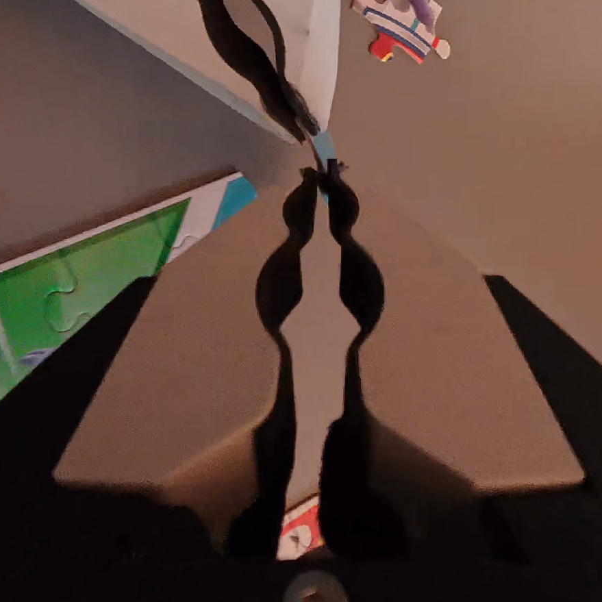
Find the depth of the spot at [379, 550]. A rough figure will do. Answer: 21 cm
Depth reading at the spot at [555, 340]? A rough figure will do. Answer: 8 cm
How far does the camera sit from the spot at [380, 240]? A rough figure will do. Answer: 10 cm
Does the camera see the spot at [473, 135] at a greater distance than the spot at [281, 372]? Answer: Yes
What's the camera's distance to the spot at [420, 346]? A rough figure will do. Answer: 8 cm
